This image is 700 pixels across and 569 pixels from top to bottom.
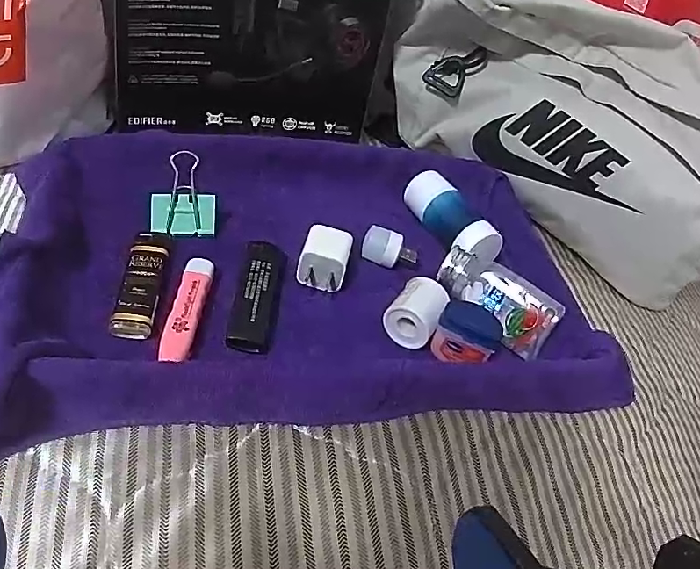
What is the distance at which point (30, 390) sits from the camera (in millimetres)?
201

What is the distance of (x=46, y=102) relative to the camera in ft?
1.09

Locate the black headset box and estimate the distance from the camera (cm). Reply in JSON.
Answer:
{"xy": [256, 10], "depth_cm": 36.9}

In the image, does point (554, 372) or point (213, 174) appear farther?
point (213, 174)

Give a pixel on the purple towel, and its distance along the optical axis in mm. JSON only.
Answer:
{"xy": [283, 387], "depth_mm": 239}

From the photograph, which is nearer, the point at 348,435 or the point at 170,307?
the point at 348,435

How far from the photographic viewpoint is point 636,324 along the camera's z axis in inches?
15.61

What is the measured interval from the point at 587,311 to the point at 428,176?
0.16 metres

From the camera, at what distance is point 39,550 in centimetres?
17.8

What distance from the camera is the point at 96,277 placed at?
0.951 feet

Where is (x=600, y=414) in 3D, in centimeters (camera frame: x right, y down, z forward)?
(16.3, 7.6, 31.2)

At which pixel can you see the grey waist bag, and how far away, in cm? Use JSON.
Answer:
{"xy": [590, 141], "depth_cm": 37.7}

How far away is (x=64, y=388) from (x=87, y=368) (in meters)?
0.01

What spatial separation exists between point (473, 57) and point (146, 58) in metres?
0.26

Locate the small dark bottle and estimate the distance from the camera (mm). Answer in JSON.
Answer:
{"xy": [142, 295], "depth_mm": 276}

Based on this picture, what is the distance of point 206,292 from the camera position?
0.945 ft

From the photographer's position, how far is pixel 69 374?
20.8 centimetres

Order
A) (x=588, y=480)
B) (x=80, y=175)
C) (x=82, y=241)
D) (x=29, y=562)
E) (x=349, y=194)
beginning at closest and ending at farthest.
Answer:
(x=29, y=562), (x=588, y=480), (x=82, y=241), (x=80, y=175), (x=349, y=194)

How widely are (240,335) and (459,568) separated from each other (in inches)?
7.41

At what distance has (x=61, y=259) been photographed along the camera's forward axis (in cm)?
27.6

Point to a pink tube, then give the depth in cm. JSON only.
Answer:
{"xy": [184, 308], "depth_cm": 27.4}

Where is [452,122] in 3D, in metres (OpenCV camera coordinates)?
(0.090, -0.135, 0.434)

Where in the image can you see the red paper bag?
[678,1]
